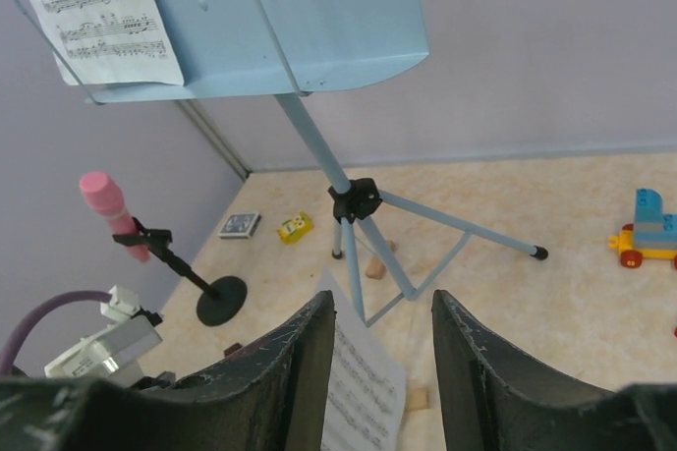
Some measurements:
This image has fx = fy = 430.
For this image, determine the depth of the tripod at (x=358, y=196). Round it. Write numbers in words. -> Forty-eight centimetres
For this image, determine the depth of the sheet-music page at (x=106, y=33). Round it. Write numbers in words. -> Thirty-six centimetres
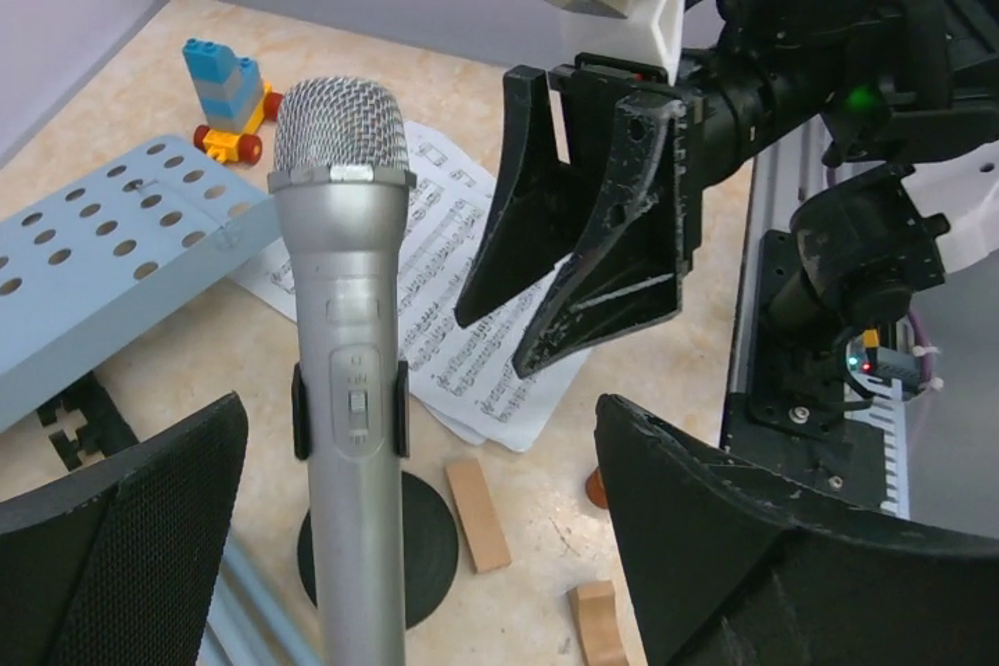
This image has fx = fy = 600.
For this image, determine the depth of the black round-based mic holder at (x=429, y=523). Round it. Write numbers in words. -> Forty-one centimetres
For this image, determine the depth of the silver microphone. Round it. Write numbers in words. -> Eighteen centimetres
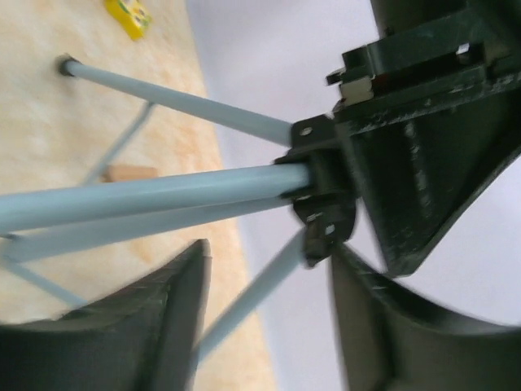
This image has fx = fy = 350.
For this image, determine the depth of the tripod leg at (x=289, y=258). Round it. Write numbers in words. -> Eighteen centimetres
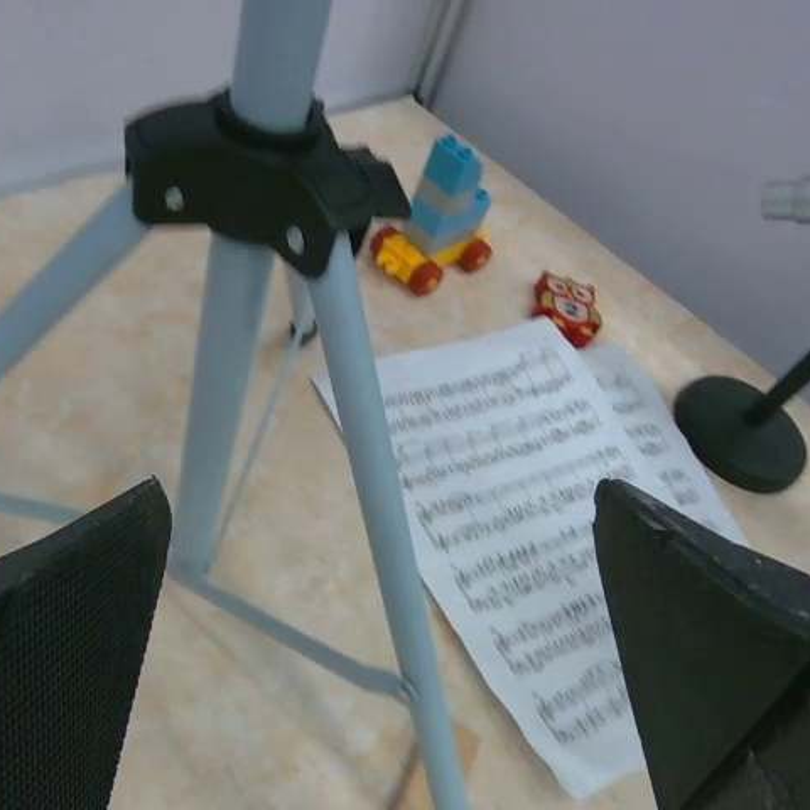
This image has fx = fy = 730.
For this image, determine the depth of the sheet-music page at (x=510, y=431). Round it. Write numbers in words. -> Fifty-one centimetres
